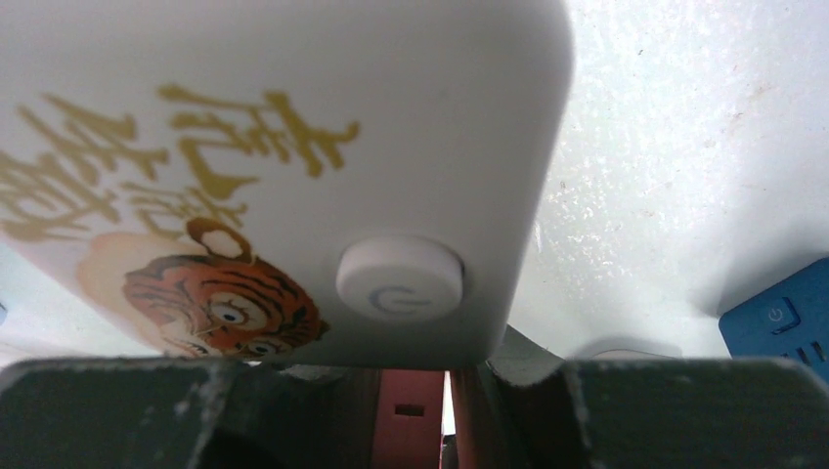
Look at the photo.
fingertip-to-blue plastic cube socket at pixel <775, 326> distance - 16 centimetres
